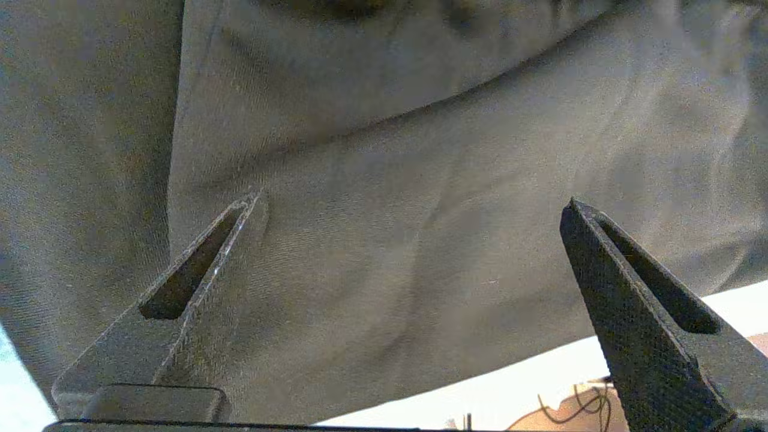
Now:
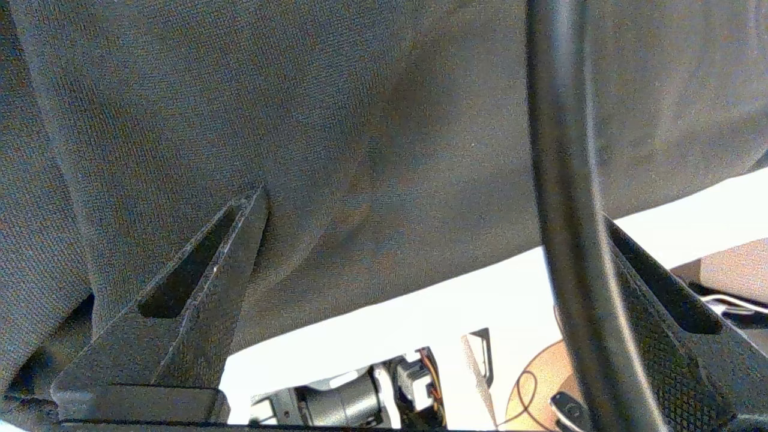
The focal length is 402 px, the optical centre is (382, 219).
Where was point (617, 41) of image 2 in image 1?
[610, 196]
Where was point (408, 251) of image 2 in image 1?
[434, 359]
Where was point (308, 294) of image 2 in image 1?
[351, 392]
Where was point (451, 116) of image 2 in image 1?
[480, 261]
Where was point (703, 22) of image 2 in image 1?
[678, 178]
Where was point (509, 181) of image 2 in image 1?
[518, 305]
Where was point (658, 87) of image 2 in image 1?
[641, 230]
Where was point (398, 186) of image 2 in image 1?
[434, 311]
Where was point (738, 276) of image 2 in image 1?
hidden
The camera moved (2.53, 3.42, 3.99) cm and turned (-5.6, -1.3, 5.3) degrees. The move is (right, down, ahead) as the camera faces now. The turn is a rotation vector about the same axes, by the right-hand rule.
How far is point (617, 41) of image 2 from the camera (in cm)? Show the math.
Same point in image 1: (610, 196)
Lens distortion: small
Corrected for the turn = (610, 196) rotated by (5.6, 1.3, -5.3) degrees = (620, 134)
Shift in y = 134 - 41 = 93 px
Pixels from centre = 134 - 219 = -85 px
Depth = (focal length * move down - pixels from centre * move ahead) / shift = (402 * 3.42 - (-85) * 3.99) / 93 = (1374.84 - (-339.15)) / 93 = 1713.99 / 93 = 18.4 cm
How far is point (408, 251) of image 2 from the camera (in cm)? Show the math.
Same point in image 1: (434, 359)
Lens distortion: small
Corrected for the turn = (434, 359) rotated by (5.6, 1.3, -5.3) degrees = (452, 311)
Shift in y = 311 - 251 = 60 px
Pixels from centre = 311 - 219 = 92 px
Depth = (focal length * move down - pixels from centre * move ahead) / shift = (402 * 3.42 - 92 * 3.99) / 60 = (1374.84 - 367.08) / 60 = 1007.76 / 60 = 16.8 cm
